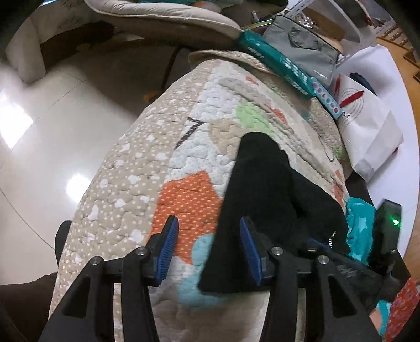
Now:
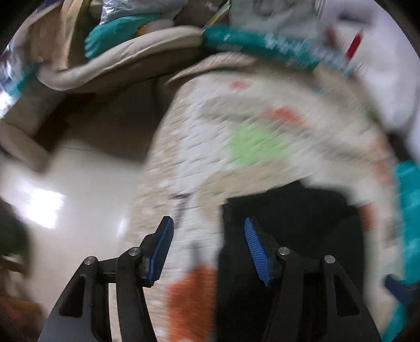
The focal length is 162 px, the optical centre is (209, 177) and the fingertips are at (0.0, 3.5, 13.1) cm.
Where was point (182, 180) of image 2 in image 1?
[199, 112]
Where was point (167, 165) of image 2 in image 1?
[186, 100]
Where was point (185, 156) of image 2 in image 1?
[203, 100]
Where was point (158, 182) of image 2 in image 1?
[176, 107]
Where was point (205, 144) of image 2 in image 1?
[220, 99]
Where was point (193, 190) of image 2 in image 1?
[207, 121]
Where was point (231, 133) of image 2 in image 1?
[239, 104]
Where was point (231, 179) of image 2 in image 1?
[234, 127]
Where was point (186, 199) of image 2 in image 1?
[199, 123]
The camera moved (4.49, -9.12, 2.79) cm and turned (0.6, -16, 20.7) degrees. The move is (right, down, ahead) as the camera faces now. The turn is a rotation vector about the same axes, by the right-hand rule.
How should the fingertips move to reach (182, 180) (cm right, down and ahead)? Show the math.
In image 1: (199, 112)
Lens distortion: small
Corrected for the turn = (199, 112) rotated by (-0.6, 16, -20.7) degrees = (221, 113)
Shift in y = 113 - 180 = -67 px
Pixels from centre = 113 - 177 = -64 px
Depth = (focal length * move down - pixels from centre * move ahead) / shift = (162 * (-9.12) - (-64) * 2.79) / (-67) = (-1477.44 - (-178.56)) / (-67) = -1298.88 / (-67) = 19.4 cm
Right of the camera = (x - centre x) * depth / focal length = (182 - 209) * 19.4 / 162 = -3.2 cm
Down from the camera = (y - centre y) * depth / focal length = (180 - 177) * 19.4 / 162 = 0.4 cm
From the fingertips = (right, down, depth) - fingertips = (-3.2, 0.4, 19.4) - (0.0, 3.5, 13.1) = (-3.2, -3.1, 6.3) cm
Between the fingers? no
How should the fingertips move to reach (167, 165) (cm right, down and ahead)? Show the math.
In image 1: (186, 100)
Lens distortion: too large to triangulate
Depth ≈ 20.1 cm
Right of the camera ≈ -5.4 cm
Down from the camera ≈ -1.5 cm
From the fingertips = (right, down, depth) - fingertips = (-5.4, -1.5, 20.1) - (0.0, 3.5, 13.1) = (-5.4, -5.0, 7.0) cm
Between the fingers? no
